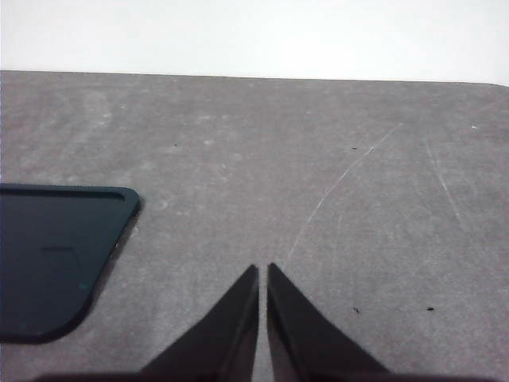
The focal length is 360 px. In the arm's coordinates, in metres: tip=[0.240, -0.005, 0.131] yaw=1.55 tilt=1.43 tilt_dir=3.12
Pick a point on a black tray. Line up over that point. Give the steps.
Black tray: at (48, 267)
Spot straight below the gripper: below the image
Offset right in the image ≈ -0.161 m
Offset up in the image ≈ 0.113 m
Image right, in the arm's axes = (cos(yaw), sin(yaw)) = (cos(1.55), sin(1.55)) = (0.021, 1.000)
Image up, in the arm's axes = (-sin(yaw), cos(yaw)) = (-1.000, 0.021)
Move = offset right * image right + offset up * image up = -0.161 * (0.021, 1.000) + 0.113 * (-1.000, 0.021) = (-0.116, -0.159) m
New position = tip + move = (0.240, -0.005) + (-0.116, -0.159) = (0.124, -0.164) m
Length of the move = sqrt((-0.116)^2 + (-0.159)^2) = 0.197 m
Lined up before moving (within 0.02 m)? 0.197 >= 0.02, so no
